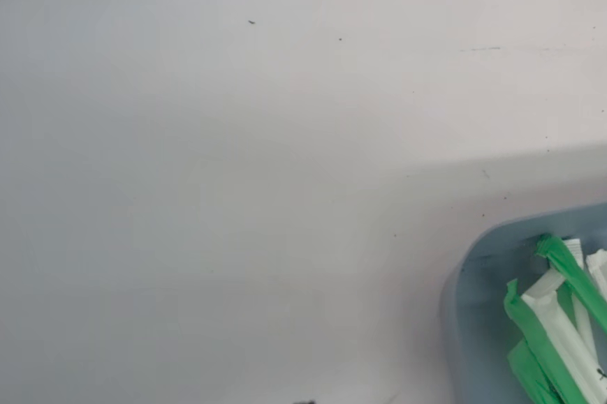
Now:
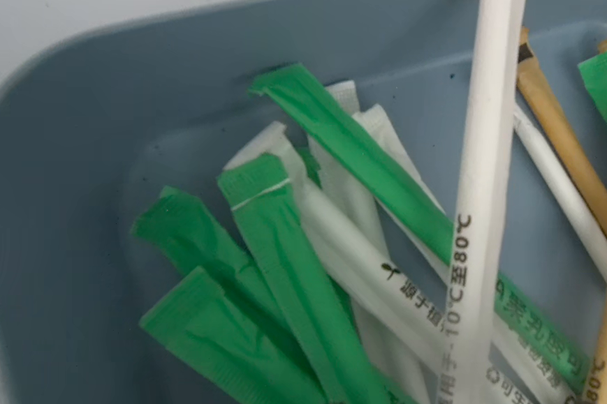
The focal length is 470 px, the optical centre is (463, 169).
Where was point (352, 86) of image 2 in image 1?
[578, 242]
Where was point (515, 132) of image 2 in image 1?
out of view
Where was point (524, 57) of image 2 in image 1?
out of view
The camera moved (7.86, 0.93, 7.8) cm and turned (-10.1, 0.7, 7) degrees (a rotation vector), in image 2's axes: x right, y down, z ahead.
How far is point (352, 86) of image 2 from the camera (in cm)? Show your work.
Match in image 1: (578, 242)
Lens distortion: small
With the camera's turn undone = (578, 242) rotated by (10.1, -0.7, -7) degrees = (574, 145)
Shift in x = 574 - 352 = 222 px
Pixels from centre = 574 - 463 = 111 px
Depth = (focal length * move right - pixels from centre * move ahead) / shift = (470 * 7.86 - 111 * 7.8) / 222 = (3694.2 - 865.8) / 222 = 2828.4 / 222 = 12.7 cm
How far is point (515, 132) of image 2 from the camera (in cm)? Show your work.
Match in image 1: out of view, so can't triangulate
Depth by eye: about 14.9 cm
